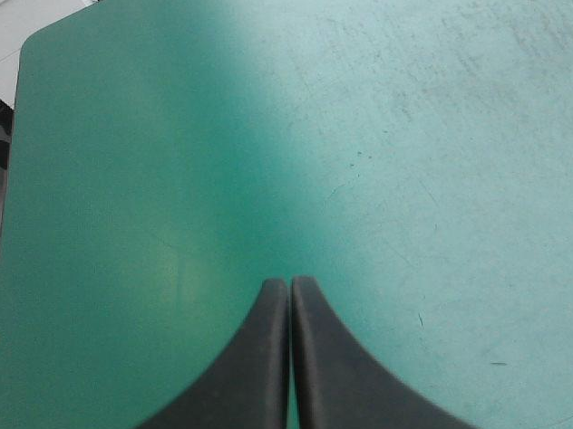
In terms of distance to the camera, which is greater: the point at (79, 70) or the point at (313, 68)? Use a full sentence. Between the point at (79, 70) and the point at (313, 68), the one lying at greater depth is the point at (79, 70).
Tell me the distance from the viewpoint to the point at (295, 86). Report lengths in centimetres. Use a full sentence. The distance from the camera to the point at (295, 86) comes out to 45.1cm.
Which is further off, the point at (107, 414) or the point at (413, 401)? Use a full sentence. Of the point at (107, 414) and the point at (413, 401), the one sitting further away is the point at (107, 414).
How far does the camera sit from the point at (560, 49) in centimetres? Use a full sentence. The estimated depth of the point at (560, 49) from the camera is 38.0cm.
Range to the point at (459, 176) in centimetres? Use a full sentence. Measured from the camera, the point at (459, 176) is 35.2cm away.
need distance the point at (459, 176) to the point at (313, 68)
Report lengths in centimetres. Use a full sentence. Between the point at (459, 176) and the point at (313, 68), the distance is 19.2cm.
